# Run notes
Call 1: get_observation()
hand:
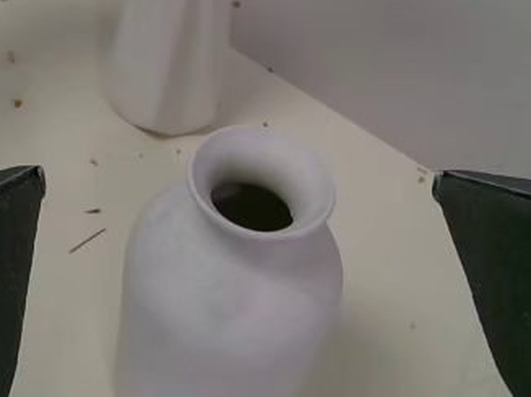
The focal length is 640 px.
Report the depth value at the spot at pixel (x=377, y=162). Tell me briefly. Depth: 0.426 m.
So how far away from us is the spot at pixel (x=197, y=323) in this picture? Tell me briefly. About 0.204 m from the camera.
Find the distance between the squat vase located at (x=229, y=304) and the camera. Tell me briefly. Roughly 0.201 m.
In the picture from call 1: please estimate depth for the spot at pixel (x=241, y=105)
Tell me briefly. About 0.430 m.
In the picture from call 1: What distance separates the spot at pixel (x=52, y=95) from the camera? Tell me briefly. That's 0.394 m.
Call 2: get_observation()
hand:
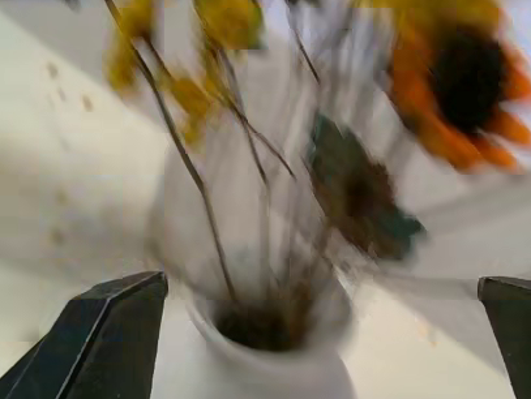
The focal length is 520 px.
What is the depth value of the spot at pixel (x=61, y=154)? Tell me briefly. Roughly 0.449 m from the viewpoint.
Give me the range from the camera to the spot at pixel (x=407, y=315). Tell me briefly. 0.374 m, roughly.
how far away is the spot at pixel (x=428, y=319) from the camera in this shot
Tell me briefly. It's about 0.377 m away.
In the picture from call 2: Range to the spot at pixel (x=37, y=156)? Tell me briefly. About 0.440 m from the camera.
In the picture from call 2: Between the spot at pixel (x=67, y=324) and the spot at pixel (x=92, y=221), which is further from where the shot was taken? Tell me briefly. Farther: the spot at pixel (x=92, y=221)
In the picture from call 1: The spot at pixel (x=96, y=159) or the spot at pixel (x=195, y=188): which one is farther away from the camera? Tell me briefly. The more distant is the spot at pixel (x=96, y=159).
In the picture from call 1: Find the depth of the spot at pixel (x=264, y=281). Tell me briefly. Maybe 0.199 m.
